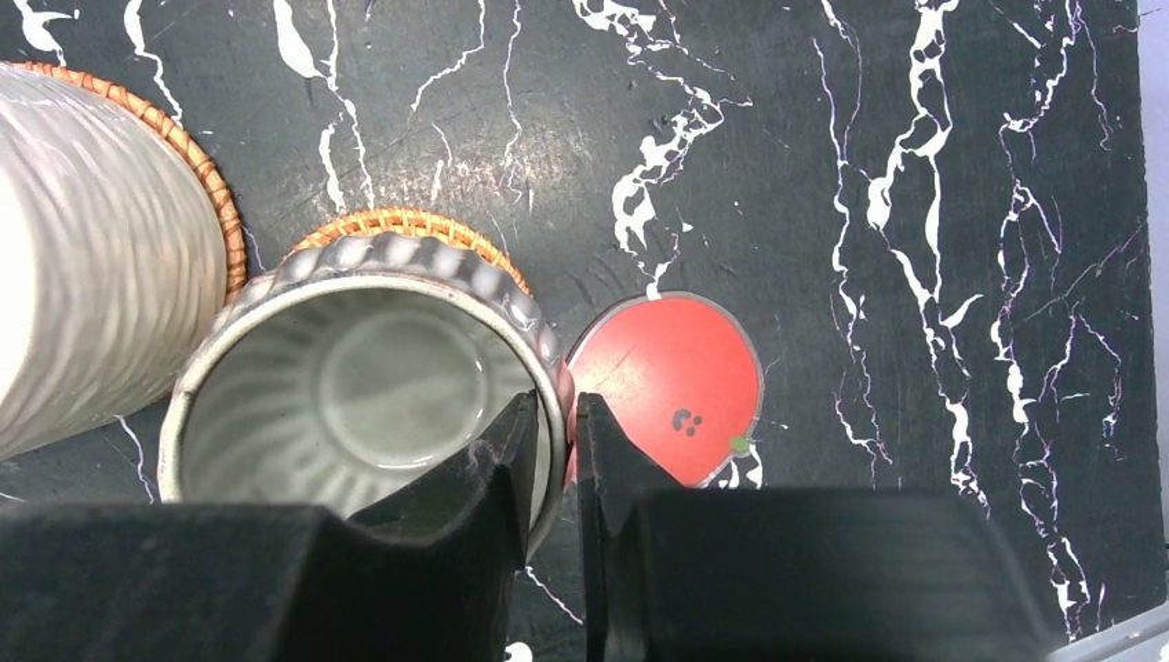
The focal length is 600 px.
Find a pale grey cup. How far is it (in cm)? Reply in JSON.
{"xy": [371, 350], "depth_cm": 19.6}
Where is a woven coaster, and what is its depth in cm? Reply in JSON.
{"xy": [148, 113], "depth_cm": 18.0}
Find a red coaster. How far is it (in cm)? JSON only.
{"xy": [663, 355], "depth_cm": 23.3}
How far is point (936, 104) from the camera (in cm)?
24.5
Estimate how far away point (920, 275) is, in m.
0.255
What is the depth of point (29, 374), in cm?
10.9
